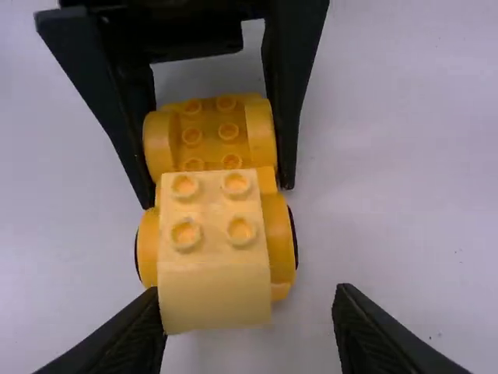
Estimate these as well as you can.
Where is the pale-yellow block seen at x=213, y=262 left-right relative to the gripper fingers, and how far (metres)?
left 0.012
